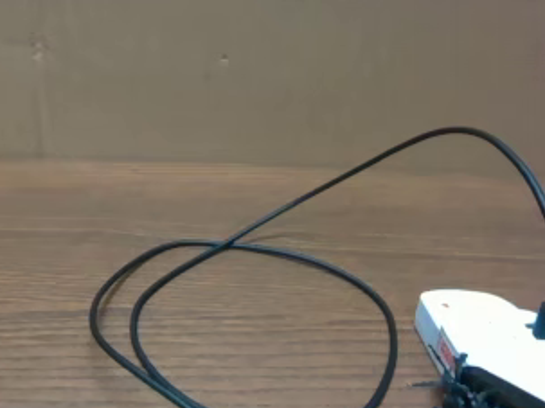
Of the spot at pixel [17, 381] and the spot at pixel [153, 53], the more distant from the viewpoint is the spot at pixel [153, 53].
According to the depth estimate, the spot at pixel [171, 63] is 58 centimeters from the camera.
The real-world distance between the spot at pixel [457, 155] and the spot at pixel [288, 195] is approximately 20 centimeters.
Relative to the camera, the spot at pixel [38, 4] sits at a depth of 54 centimeters.
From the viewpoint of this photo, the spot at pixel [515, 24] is 60 centimeters away.
